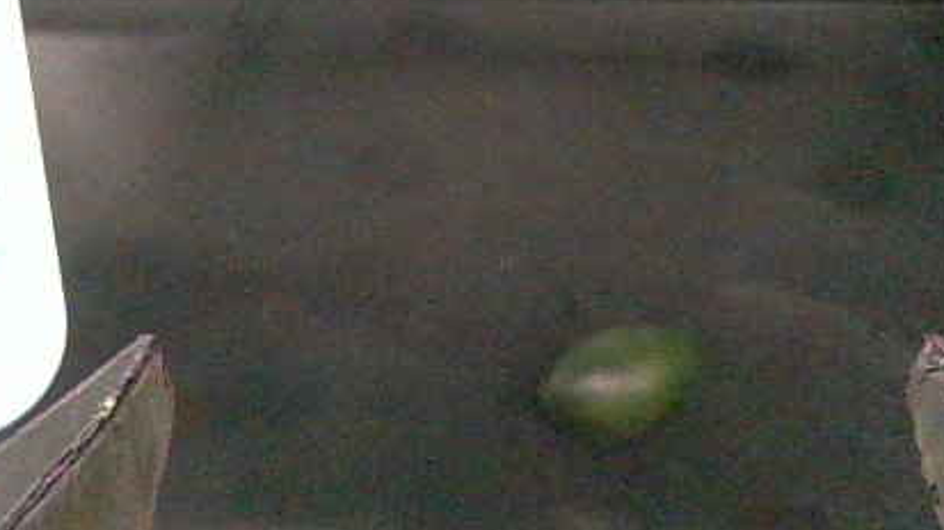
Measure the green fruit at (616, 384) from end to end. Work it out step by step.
Actual span ≈ 7.8 cm
Edge pixels: (572, 429), (671, 330)
Span in the image = √((671 - 572)² + (429 - 330)²) = 140 px
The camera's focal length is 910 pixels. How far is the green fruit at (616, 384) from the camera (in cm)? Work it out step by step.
Depth = focal length × actual span / span in the image = 910 × 7.8 / 140 = 50.7 cm
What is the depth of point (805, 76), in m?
0.690
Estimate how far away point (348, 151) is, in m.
0.678
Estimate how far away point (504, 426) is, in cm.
50.9
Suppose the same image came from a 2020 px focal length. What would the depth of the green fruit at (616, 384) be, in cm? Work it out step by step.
Depth = focal length × actual span / span in the image = 2020 × 7.8 / 140 = 112.5 cm
